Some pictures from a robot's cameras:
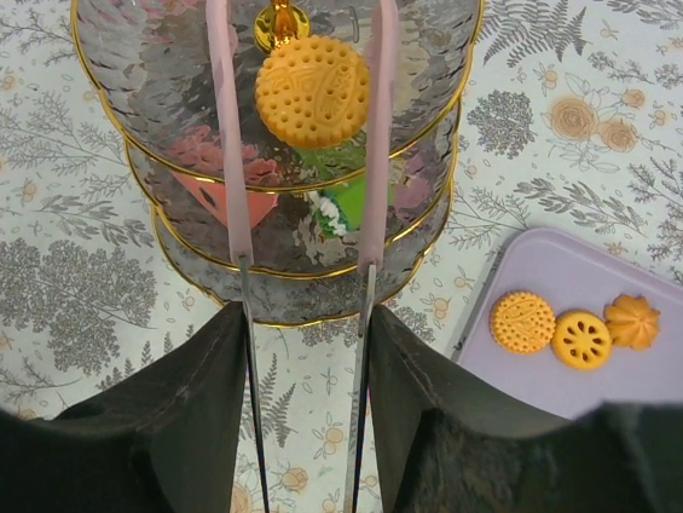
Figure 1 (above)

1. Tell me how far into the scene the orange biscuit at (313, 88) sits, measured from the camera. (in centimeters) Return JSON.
{"value_cm": 20.6}
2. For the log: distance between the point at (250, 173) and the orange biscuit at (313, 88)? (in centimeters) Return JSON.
{"value_cm": 4.2}
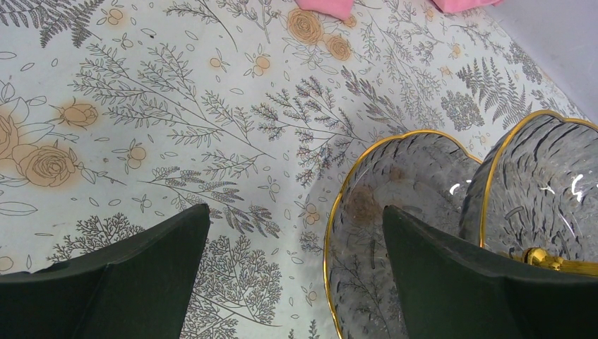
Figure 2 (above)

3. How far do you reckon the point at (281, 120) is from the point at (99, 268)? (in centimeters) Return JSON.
{"value_cm": 21.0}
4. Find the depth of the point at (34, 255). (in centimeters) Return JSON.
{"value_cm": 18.4}
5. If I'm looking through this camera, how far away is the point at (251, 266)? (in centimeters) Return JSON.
{"value_cm": 23.4}
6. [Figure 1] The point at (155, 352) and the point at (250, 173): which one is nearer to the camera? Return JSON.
{"value": "point at (250, 173)"}
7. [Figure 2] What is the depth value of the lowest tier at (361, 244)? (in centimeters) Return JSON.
{"value_cm": 27.5}
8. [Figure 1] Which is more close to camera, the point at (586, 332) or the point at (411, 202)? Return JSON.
{"value": "point at (411, 202)"}
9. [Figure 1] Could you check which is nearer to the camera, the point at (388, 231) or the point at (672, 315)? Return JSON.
{"value": "point at (388, 231)"}
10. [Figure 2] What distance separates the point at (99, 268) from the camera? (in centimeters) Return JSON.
{"value_cm": 7.3}
